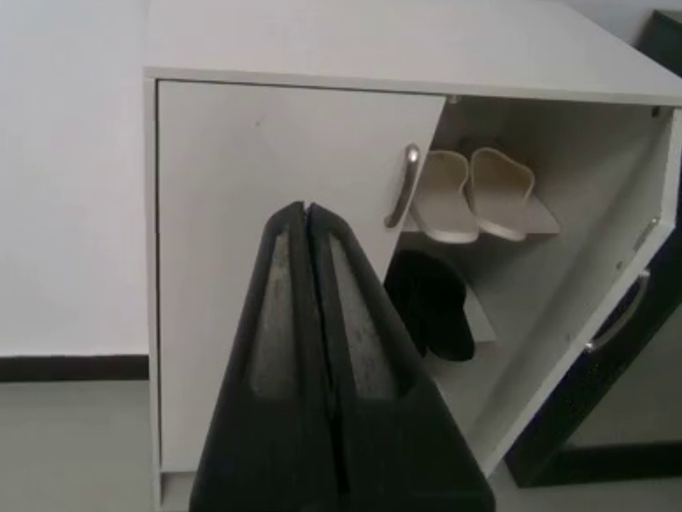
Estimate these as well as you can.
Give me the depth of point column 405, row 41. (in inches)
22.7 in.
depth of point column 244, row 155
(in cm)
50.0 cm.
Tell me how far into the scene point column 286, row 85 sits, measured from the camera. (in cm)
47.0 cm.
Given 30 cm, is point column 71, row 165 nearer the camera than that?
No.
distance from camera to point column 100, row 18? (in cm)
67.6 cm.
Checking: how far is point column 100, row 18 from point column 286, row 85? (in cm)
36.2 cm.
